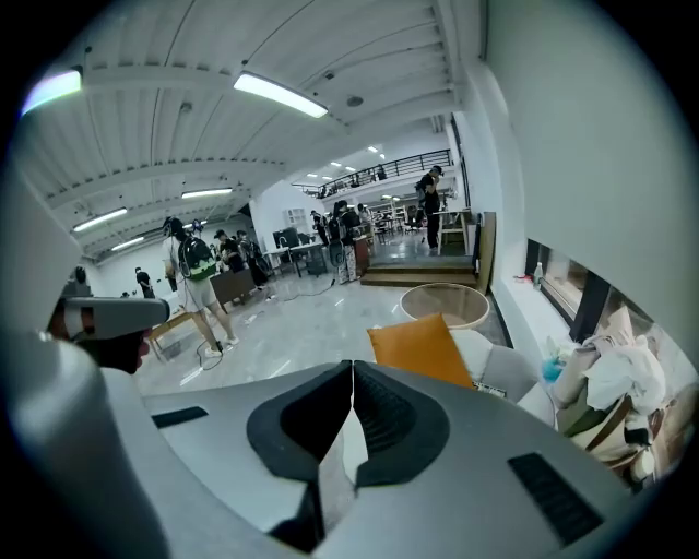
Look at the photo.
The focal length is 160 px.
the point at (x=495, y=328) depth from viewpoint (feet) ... 3.9
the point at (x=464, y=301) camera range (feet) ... 3.8
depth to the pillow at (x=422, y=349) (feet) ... 2.2
